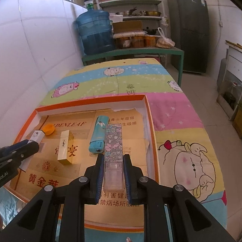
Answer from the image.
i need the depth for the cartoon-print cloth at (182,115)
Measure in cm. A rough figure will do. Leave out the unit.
22
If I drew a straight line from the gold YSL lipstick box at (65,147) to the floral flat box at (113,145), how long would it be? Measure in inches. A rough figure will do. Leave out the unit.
4
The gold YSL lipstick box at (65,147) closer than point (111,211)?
no
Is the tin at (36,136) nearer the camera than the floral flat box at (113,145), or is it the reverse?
floral flat box
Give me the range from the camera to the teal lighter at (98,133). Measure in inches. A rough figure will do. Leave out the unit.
8
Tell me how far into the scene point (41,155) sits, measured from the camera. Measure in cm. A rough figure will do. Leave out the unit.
18
